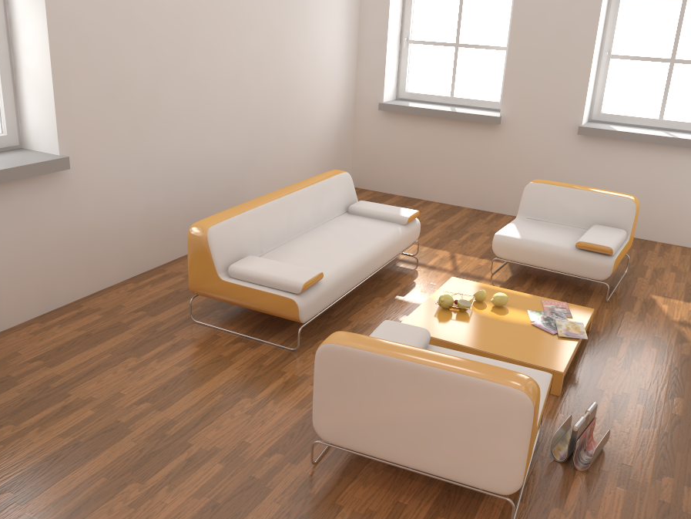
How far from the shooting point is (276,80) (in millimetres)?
6183

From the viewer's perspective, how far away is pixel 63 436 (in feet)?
10.5

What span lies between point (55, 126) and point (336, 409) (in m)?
2.62

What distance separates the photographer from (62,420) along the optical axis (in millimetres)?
3328

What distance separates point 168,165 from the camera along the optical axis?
203 inches

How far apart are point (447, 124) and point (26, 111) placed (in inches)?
167

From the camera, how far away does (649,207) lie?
21.2 ft

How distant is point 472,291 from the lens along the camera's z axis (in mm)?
4711

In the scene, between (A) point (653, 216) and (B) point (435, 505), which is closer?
(B) point (435, 505)

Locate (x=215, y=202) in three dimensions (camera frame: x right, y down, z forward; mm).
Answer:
(-1097, -481, 5756)

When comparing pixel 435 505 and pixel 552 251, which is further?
pixel 552 251

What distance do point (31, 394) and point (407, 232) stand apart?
9.76 feet

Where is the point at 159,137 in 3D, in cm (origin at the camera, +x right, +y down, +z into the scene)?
(-136, -89, 501)

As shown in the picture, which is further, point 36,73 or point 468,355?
point 36,73

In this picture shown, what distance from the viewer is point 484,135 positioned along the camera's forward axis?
23.0 feet

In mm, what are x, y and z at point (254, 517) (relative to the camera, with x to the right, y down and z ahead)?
(-367, 1041, 2767)

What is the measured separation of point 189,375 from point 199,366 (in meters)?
0.11

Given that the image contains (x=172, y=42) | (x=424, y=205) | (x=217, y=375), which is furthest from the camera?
(x=424, y=205)

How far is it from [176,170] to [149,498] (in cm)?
297

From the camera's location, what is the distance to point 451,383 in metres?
2.64

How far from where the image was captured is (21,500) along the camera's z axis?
279 centimetres

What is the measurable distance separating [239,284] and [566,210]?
290 cm

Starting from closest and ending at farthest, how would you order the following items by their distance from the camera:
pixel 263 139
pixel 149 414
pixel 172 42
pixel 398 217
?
1. pixel 149 414
2. pixel 172 42
3. pixel 398 217
4. pixel 263 139
